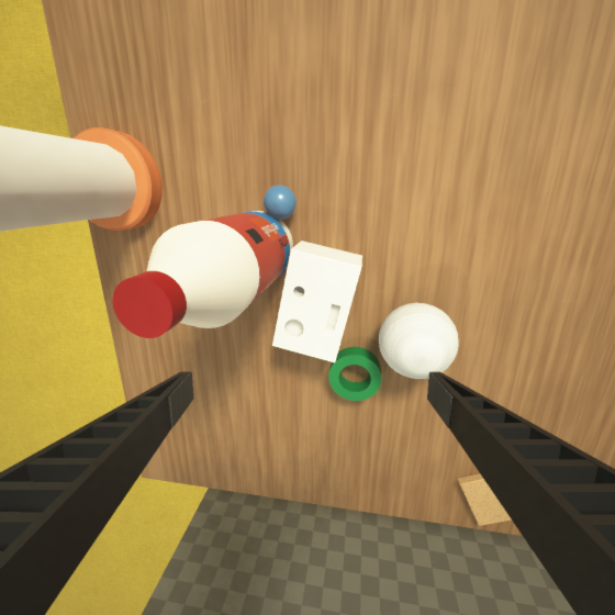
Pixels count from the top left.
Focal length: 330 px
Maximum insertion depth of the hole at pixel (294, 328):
0.8 centimeters
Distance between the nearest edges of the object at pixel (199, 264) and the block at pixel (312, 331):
0.6 centimeters
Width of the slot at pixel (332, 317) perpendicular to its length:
0.8 centimeters
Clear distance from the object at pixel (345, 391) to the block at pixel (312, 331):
1.1 centimeters
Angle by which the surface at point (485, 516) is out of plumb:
90 deg
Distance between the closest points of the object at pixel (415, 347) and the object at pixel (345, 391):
1.7 centimeters
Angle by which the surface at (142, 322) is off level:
0 deg
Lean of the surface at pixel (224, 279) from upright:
29 deg
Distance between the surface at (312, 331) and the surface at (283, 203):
11.1 centimeters
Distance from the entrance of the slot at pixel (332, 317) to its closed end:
0.6 centimeters
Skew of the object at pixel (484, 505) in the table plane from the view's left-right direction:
63 deg
